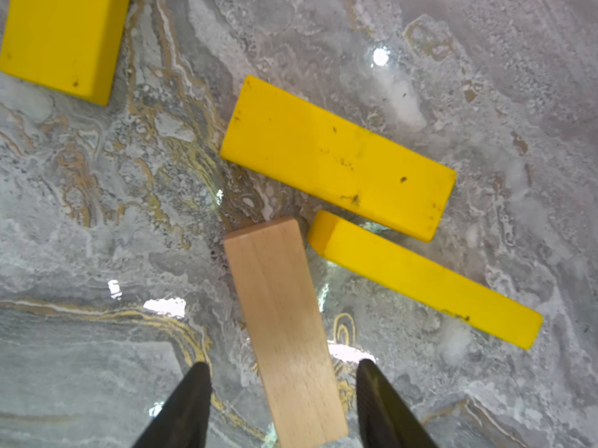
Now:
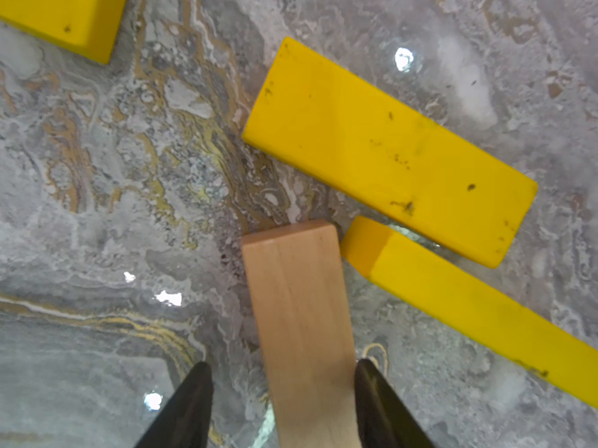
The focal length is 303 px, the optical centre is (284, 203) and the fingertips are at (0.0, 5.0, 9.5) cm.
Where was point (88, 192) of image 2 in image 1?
[97, 210]
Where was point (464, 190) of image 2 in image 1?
[398, 182]
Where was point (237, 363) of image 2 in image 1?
[230, 340]
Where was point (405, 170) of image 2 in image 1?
[350, 171]
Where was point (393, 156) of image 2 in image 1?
[339, 160]
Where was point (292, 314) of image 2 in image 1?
[269, 292]
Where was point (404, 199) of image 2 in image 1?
[351, 193]
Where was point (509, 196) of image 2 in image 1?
[434, 184]
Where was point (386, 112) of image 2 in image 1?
[331, 126]
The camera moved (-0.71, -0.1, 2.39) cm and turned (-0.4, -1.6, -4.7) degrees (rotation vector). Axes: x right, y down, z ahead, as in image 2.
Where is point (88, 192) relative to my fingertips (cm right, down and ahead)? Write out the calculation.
In image 1: (97, 210)
Lens distortion: small
With the camera's turn undone = (97, 210) rotated by (0.4, 1.6, 4.7) degrees = (109, 193)
Parallax in x = 109 - 88 = 21 px
Pixels from centre = 109 - 284 = -175 px
Depth = (focal length * move right - pixels from centre * move ahead) / parallax = (303 * (-0.71) - (-175) * 2.39) / 21 = (-215.13 - (-418.25)) / 21 = 203.12 / 21 = 9.7 cm
Right of the camera = (x - centre x) * depth / focal length = (88 - 284) * 9.7 / 303 = -6.3 cm
Down from the camera = (y - centre y) * depth / focal length = (192 - 203) * 9.7 / 303 = -0.4 cm
Offset = (right, down, depth) - fingertips = (-6.3, -0.4, 9.7) - (0.0, 5.0, 9.5) = (-6.3, -5.4, 0.2) cm
Would closing now pinch that exact spot? no
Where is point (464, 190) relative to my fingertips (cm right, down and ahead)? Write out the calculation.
In image 1: (398, 182)
Lens distortion: small
With the camera's turn undone = (398, 182) rotated by (0.4, 1.6, 4.7) degrees = (409, 190)
Parallax in x = 409 - 464 = -55 px
Pixels from centre = 409 - 284 = 125 px
Depth = (focal length * move right - pixels from centre * move ahead) / parallax = (303 * (-0.71) - 125 * 2.39) / (-55) = (-215.13 - 298.75) / (-55) = -513.88 / (-55) = 9.3 cm
Right of the camera = (x - centre x) * depth / focal length = (464 - 284) * 9.3 / 303 = 5.5 cm
Down from the camera = (y - centre y) * depth / focal length = (190 - 203) * 9.3 / 303 = -0.4 cm
Offset = (right, down, depth) - fingertips = (5.5, -0.4, 9.3) - (0.0, 5.0, 9.5) = (5.5, -5.4, -0.2) cm
Would closing now pinch that exact spot? no
